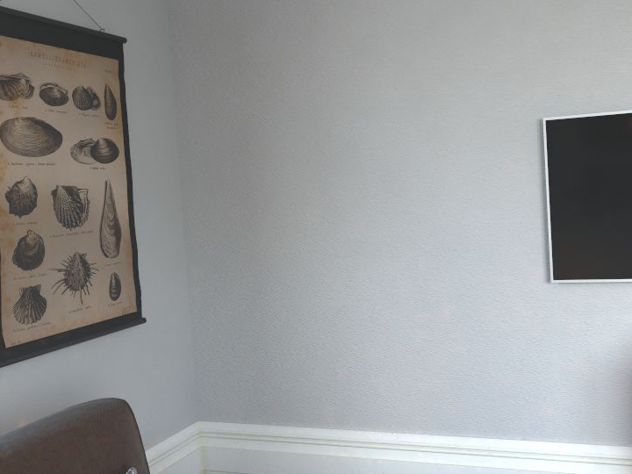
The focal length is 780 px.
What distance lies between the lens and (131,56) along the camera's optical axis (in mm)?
3185

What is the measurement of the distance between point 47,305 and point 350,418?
132 centimetres

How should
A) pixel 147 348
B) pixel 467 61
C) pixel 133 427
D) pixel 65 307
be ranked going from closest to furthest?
1. pixel 133 427
2. pixel 65 307
3. pixel 467 61
4. pixel 147 348

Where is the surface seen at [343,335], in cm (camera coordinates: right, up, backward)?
(12, -41, -324)

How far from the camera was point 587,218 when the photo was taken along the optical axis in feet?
9.15

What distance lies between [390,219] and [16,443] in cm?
172

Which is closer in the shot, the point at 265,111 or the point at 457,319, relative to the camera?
the point at 457,319

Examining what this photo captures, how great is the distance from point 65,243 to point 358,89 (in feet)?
4.18

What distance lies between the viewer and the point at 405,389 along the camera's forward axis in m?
3.15

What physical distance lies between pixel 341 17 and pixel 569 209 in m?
1.18

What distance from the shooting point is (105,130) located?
2.96m

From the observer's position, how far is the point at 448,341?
3.07m

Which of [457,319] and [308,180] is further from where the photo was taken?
[308,180]

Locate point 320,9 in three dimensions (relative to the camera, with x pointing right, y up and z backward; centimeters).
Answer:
(2, 93, -316)

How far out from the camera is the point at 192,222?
348 centimetres

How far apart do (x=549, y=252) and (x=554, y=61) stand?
0.70 meters

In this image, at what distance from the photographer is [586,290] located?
2847mm

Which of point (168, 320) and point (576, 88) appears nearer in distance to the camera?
point (576, 88)

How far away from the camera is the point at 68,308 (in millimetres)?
2752

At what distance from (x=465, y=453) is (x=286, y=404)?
0.79 m

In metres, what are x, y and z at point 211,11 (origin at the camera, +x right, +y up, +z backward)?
(-0.45, 0.97, -3.36)

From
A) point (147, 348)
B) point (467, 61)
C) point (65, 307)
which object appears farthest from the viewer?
point (147, 348)

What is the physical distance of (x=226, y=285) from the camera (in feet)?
11.3
